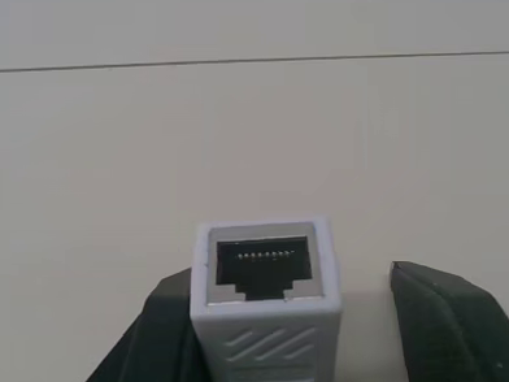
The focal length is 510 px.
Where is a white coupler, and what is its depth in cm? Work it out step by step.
Position in the image: (265, 309)
Endpoints: (193, 322), (341, 315)
Size in pixels = √((341 − 193)² + (322 − 315)²) = 148 px
True size ≈ 2.1 cm
Depth = focal length × true size ÷ size in pixels = 510 × 2.1 ÷ 148 = 7.2 cm
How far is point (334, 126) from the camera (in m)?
0.144
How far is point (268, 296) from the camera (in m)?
0.075
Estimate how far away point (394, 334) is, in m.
0.099
